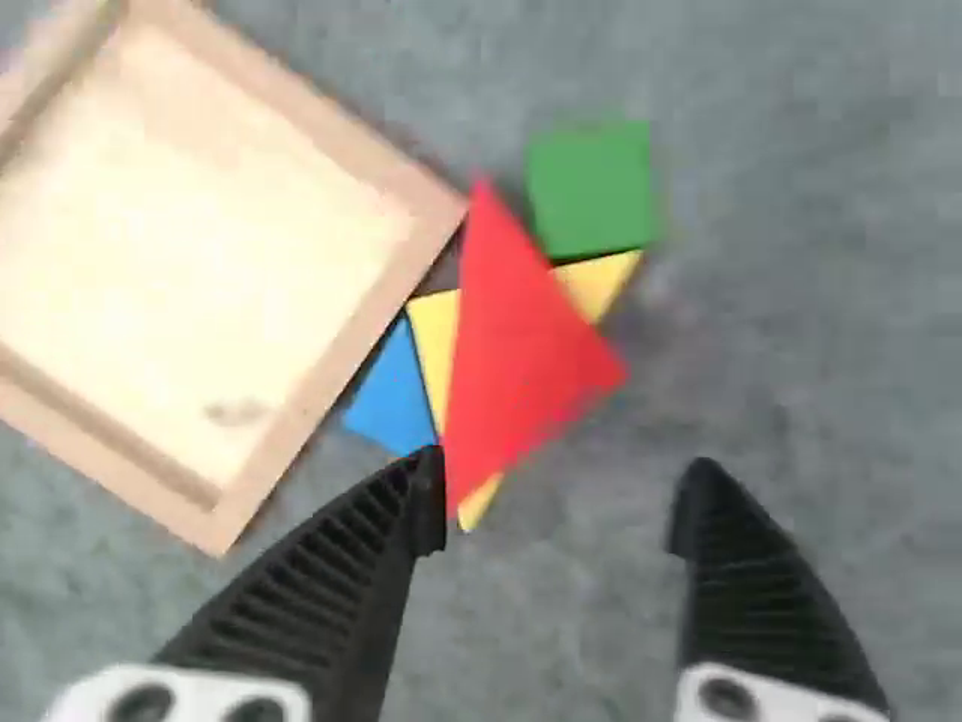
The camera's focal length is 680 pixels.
The red triangle sits eight inches from the camera.
The green square sits eight inches from the camera.
